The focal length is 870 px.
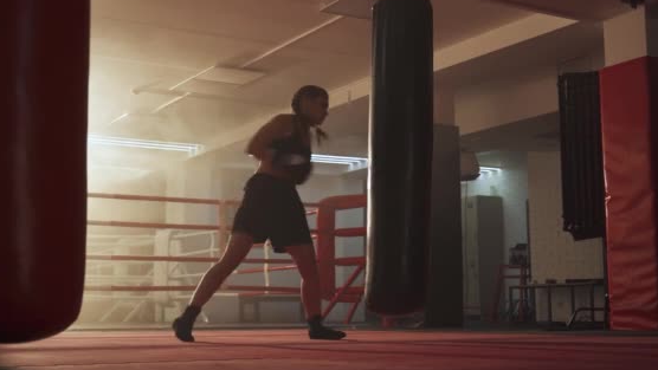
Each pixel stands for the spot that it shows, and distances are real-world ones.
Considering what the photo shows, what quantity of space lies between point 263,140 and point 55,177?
253 cm

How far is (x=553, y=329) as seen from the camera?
6.01m

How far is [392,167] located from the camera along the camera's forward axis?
2.88 metres

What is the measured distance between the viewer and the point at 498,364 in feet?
7.84

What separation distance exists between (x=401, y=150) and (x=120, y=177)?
11376 millimetres

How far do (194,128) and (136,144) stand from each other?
1449 mm

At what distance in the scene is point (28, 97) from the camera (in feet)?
4.64

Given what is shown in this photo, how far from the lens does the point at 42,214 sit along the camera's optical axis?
4.57 ft

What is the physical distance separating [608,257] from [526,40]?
1.88m

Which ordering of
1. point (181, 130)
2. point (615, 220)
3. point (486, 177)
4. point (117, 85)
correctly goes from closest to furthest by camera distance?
point (615, 220), point (117, 85), point (181, 130), point (486, 177)

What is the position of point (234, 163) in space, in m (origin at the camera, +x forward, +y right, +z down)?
(12.46, -1.35, -0.31)

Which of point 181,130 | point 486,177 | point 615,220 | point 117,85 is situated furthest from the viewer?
point 486,177

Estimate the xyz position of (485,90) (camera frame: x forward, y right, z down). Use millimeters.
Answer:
(8467, 1527, -922)

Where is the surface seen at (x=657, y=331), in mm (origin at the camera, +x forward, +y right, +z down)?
(5162, 1949, 871)

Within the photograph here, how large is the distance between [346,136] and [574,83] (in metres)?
4.72

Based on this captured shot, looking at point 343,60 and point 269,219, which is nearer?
point 269,219

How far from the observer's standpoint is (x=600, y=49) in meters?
6.99

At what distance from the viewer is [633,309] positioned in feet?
17.9

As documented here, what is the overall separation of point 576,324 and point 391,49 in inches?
160

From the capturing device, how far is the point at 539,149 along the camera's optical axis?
32.8 feet

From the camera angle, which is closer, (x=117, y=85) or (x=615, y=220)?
(x=615, y=220)

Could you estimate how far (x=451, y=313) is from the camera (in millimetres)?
7088
